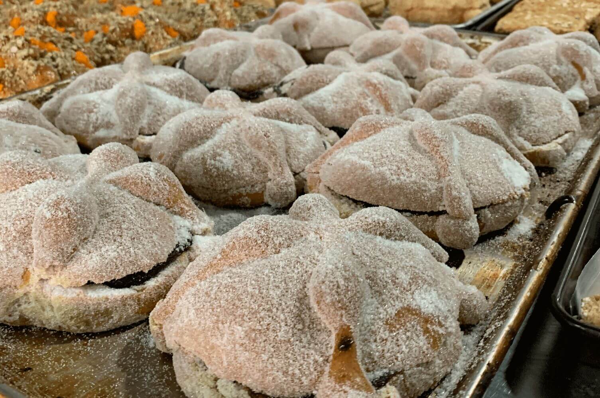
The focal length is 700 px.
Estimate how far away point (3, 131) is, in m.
0.41
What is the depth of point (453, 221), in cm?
36.9
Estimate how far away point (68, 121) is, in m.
0.46
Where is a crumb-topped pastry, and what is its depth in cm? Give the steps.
Position in the image: (429, 173)
Endpoints: (311, 164), (534, 186)
Span in the image = √((534 - 311)² + (186 - 164)²) = 224 px
Actual span ≈ 12.1 cm
Distance from the camera = focal length · actual span / span in the image = 700 · 12.1 / 224 = 37.8 cm
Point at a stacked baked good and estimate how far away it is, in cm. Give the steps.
Position in the image: (242, 150)
Endpoints: (150, 153), (336, 139)
Span in the image = √((336 - 150)² + (153 - 139)²) = 187 px
Actual span ≈ 10.9 cm
Distance from the camera = focal length · actual span / span in the image = 700 · 10.9 / 187 = 40.8 cm
